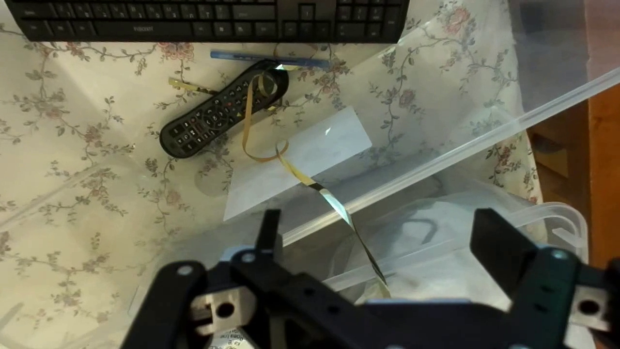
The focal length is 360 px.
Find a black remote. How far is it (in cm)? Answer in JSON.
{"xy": [194, 131], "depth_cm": 47.5}
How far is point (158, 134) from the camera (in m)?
0.506
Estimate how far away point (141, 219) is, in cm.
56.3
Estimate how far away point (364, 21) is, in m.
0.431
